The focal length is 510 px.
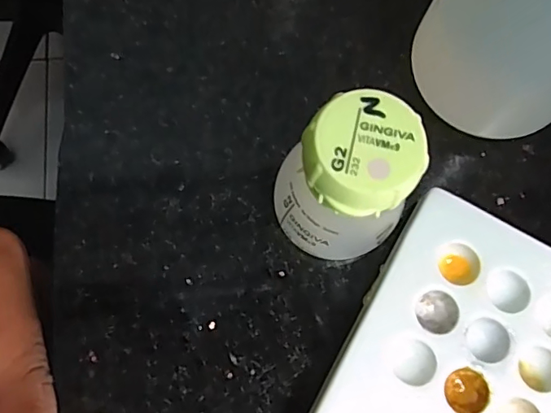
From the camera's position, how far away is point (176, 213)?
0.138 meters

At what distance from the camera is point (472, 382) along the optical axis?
123mm

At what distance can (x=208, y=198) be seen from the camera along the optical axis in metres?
0.139

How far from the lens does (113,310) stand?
0.426 ft

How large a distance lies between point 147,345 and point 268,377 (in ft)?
0.103

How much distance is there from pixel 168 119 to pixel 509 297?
0.338ft

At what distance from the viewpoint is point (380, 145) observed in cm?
10.0

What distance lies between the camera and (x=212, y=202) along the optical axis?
139mm

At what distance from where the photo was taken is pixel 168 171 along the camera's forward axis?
0.140 m

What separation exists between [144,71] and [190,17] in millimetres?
23

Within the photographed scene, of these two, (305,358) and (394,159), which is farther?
(305,358)

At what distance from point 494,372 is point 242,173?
81 millimetres

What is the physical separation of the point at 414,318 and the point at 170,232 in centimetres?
6.6

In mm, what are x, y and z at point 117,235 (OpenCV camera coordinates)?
(-42, 8, 135)

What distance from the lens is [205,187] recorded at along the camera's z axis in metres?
0.140

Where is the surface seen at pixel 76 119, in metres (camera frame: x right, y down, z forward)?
(-0.056, -0.025, 0.143)

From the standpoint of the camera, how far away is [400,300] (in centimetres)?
12.4

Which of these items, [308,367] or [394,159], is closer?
[394,159]

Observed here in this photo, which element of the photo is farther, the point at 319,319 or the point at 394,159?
the point at 319,319

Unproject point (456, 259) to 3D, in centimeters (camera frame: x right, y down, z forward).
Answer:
(4.7, 1.4, 13.1)

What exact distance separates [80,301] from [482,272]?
10.1 centimetres
